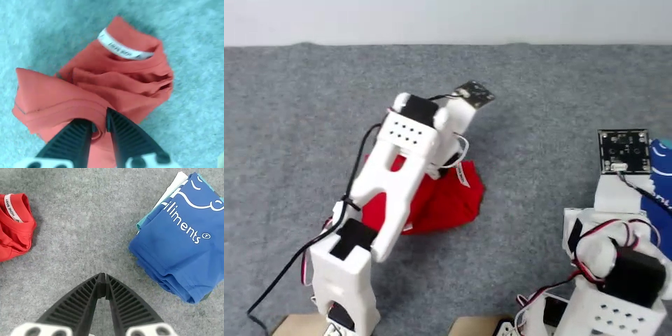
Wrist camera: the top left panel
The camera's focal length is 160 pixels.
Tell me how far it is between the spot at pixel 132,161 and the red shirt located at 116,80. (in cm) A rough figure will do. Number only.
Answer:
8
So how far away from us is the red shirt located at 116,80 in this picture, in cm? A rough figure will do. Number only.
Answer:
15
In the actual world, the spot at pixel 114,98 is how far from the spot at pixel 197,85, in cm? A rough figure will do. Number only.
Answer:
12
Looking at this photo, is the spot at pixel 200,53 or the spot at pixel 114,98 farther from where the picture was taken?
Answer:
spot at pixel 200,53
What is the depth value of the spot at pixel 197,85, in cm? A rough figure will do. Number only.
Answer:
20
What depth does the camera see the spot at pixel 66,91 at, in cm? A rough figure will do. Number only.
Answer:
12
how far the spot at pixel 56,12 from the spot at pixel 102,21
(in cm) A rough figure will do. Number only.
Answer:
5
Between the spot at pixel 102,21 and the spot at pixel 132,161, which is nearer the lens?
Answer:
spot at pixel 132,161
